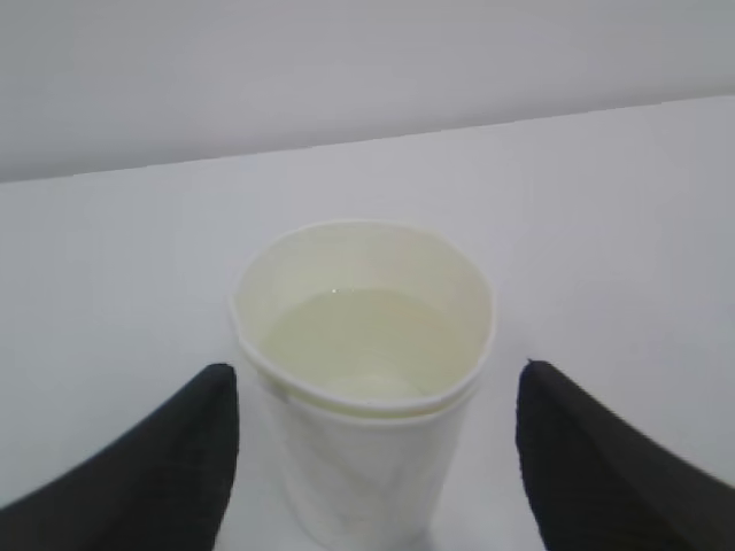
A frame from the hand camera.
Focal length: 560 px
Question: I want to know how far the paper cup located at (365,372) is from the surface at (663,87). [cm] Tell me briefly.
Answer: About 43.6 cm, straight-line.

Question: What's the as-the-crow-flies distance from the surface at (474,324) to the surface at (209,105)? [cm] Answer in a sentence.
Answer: The distance is about 26.6 cm.

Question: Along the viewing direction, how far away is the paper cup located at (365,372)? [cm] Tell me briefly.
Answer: Depth: 23.4 cm.

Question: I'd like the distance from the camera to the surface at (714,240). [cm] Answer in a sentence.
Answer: It's 32.0 cm away.

